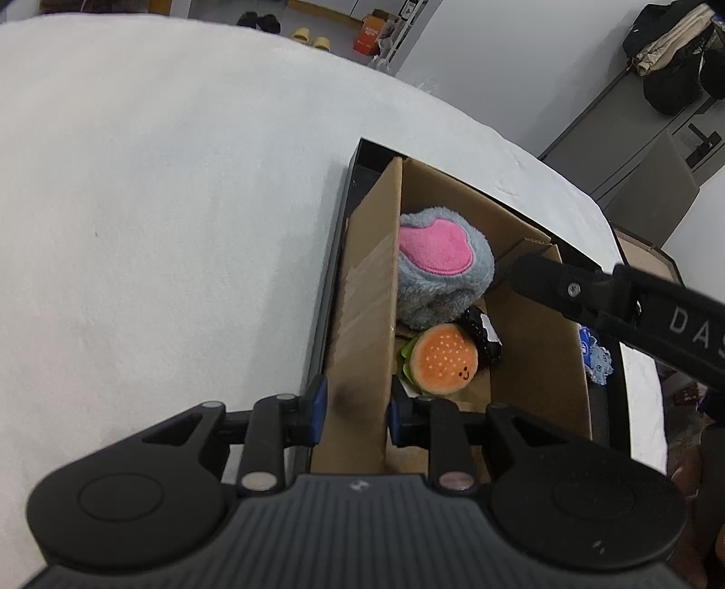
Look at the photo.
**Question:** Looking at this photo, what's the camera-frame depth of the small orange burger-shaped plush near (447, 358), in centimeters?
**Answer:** 22.1 cm.

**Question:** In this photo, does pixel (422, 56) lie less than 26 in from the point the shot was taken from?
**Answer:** No.

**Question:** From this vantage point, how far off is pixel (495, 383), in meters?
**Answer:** It's roughly 0.253 m from the lens.

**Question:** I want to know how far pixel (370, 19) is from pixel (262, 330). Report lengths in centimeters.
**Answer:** Just about 207.9 cm.

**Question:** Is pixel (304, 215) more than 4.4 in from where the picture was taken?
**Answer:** Yes.

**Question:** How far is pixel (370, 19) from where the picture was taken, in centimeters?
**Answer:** 145.8 cm or so.

